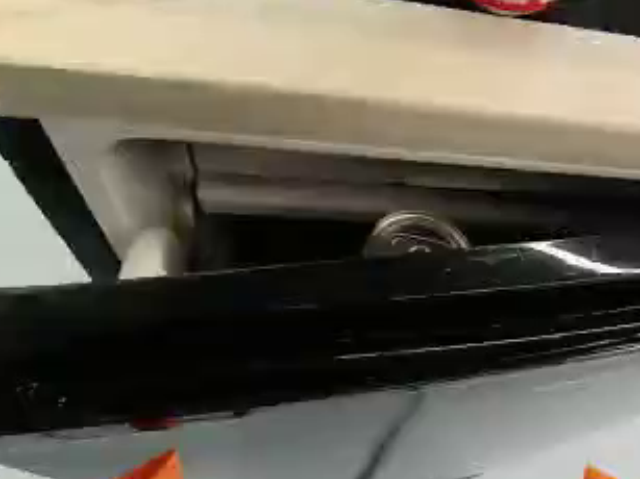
- Which of the spot at x=213, y=182 and the spot at x=586, y=144 is at the front, depth-wise?
(A) the spot at x=213, y=182
(B) the spot at x=586, y=144
- B
- Please determine whether the spot at x=53, y=200 is closer to the camera than the spot at x=109, y=103.
(A) Yes
(B) No
- B
- What's the distance to the spot at x=59, y=180 from the camera position?
(A) 10 inches
(B) 17 inches
(C) 6 inches
- A
- Estimate how far the spot at x=109, y=103 lies from the spot at x=213, y=182 in the physical scene.
(A) 11 inches
(B) 6 inches
- B
- In this picture, how far from the camera is the spot at x=224, y=63?
(A) 18 inches
(B) 12 inches
(C) 8 inches
- C
- Give the depth of the spot at x=455, y=86 relative to the camera.
(A) 13 inches
(B) 8 inches
- B
